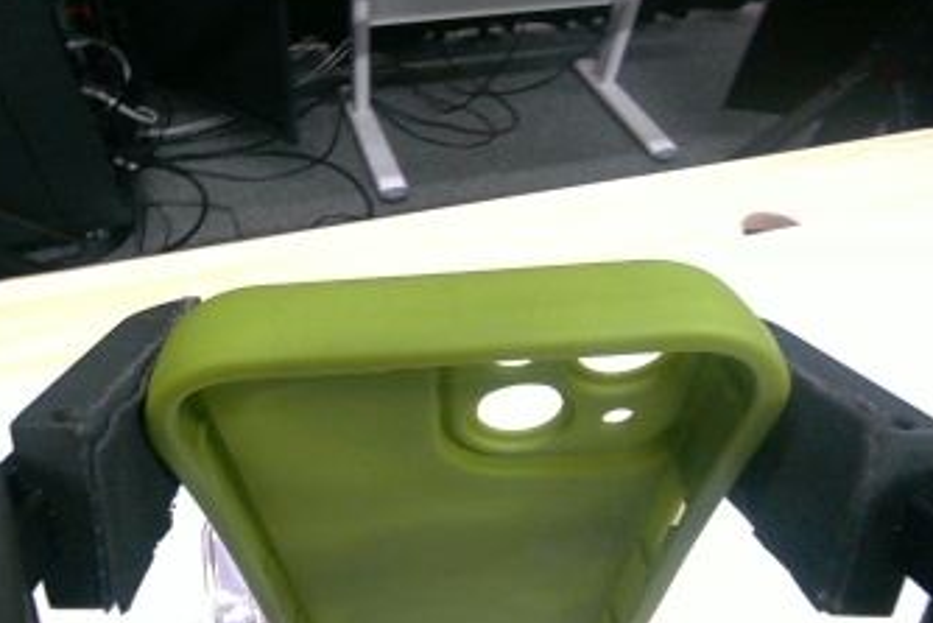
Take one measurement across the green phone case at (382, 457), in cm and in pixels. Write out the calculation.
Physical size ≈ 7.4 cm
Edge pixels: (171, 468), (762, 440)
Size in pixels = sqrt((762 - 171)^2 + (468 - 440)^2) = 592 px
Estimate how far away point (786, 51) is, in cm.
136.5
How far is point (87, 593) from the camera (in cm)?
7.1
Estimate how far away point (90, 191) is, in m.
1.218
